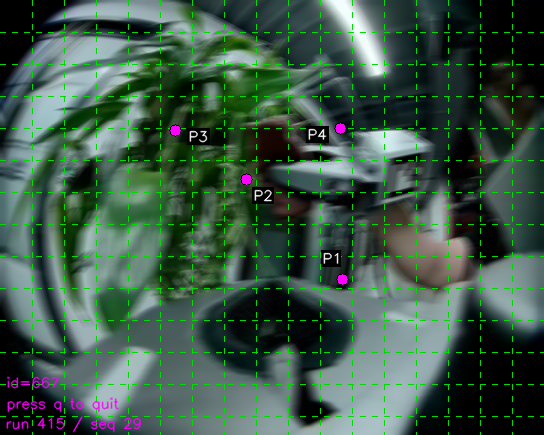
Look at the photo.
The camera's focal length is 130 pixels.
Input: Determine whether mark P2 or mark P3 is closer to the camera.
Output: mark P3
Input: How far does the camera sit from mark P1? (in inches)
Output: 87.6 inches
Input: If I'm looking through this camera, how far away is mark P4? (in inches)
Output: 79.0 inches
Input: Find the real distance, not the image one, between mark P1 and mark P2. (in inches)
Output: 109.9 inches
